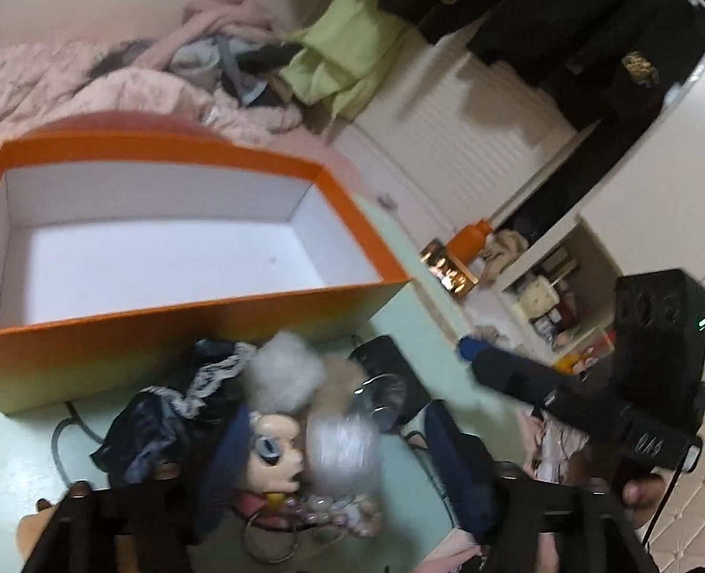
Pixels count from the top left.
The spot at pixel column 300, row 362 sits 6.1 inches from the camera.
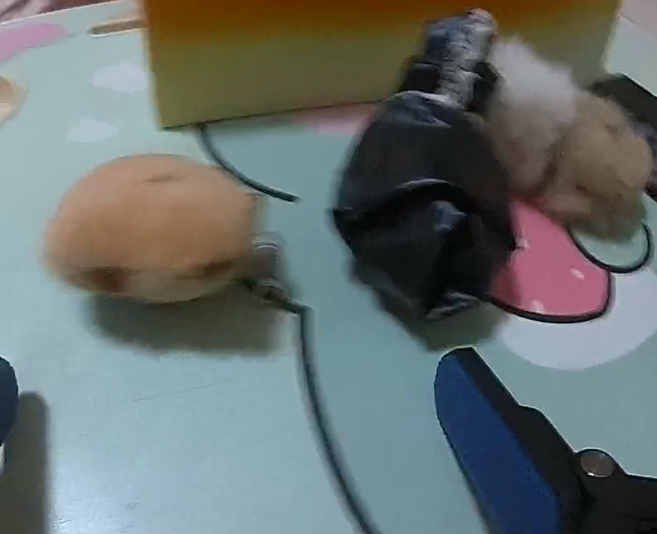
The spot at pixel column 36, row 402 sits 4.3 inches from the camera.
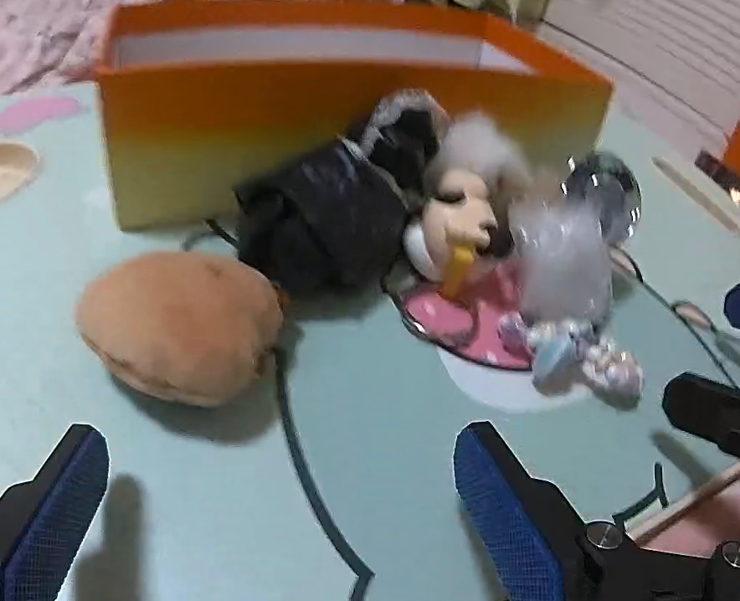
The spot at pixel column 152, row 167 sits 6.9 inches from the camera.
